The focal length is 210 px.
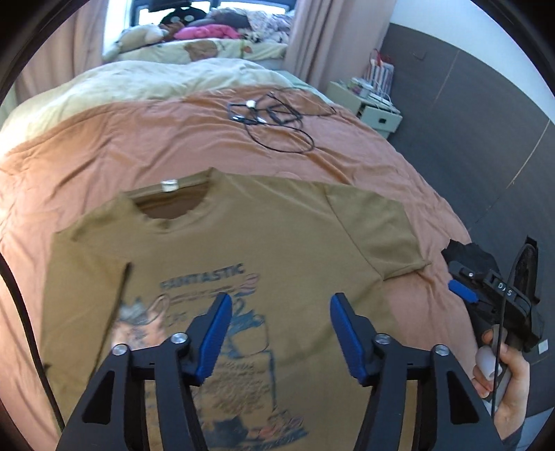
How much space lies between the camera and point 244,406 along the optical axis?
0.17m

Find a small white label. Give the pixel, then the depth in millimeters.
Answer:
(168,185), 328 millimeters

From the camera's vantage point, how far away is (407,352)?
0.212 ft

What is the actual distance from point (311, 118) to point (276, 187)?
0.38 m

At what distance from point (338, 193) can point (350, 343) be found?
13.63 inches

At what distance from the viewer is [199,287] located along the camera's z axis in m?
0.25

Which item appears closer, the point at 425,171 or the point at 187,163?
the point at 187,163

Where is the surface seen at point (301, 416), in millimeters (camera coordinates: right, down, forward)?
(25, 191, 171)

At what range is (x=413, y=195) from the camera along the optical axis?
0.45 metres

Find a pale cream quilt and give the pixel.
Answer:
[131,80]

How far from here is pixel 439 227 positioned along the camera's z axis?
0.41 m

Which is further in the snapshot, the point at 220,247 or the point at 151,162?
the point at 151,162

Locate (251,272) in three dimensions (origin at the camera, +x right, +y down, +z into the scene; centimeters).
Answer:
(-3.5, 4.2, 27.2)

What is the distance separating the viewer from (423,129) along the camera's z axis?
1030mm

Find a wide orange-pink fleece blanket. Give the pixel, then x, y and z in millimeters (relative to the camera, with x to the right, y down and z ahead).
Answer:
[145,138], at (-325, -248, 406)

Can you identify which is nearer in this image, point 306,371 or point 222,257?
point 306,371

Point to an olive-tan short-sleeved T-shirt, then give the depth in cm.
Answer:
(284, 229), 32.2 cm

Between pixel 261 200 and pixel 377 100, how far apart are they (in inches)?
52.40

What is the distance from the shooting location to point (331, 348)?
0.738ft

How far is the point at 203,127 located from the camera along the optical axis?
0.45 meters

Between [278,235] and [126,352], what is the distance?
26.6cm
